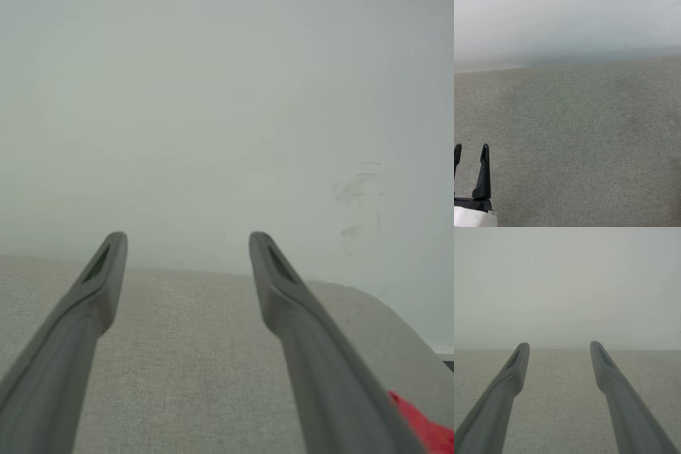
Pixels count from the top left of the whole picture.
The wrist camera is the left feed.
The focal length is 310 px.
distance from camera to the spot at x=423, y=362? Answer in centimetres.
About 37.7 cm.
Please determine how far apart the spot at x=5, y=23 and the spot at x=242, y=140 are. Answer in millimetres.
It's about 463 mm.
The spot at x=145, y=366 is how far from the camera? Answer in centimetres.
I'd estimate 28.4 cm.
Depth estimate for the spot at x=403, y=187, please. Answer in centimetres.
Roughly 65.1 cm.
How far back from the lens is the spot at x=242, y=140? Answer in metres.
Looks like 0.584 m.
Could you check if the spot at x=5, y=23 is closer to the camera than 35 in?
Yes.
